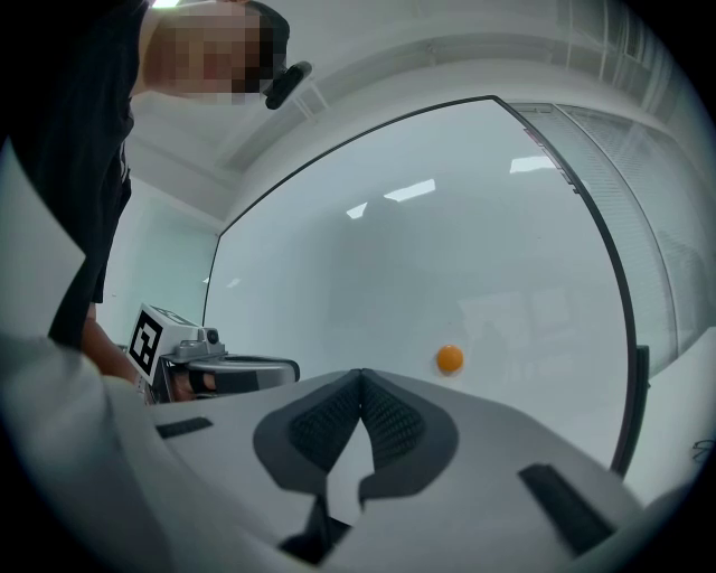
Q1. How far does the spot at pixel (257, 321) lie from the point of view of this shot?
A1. Somewhere near 37.8 centimetres.

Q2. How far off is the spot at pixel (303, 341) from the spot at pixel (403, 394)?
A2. I get 26.3 centimetres.

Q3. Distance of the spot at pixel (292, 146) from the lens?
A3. It's 138.1 centimetres away.

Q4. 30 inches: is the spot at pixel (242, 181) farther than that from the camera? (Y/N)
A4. Y

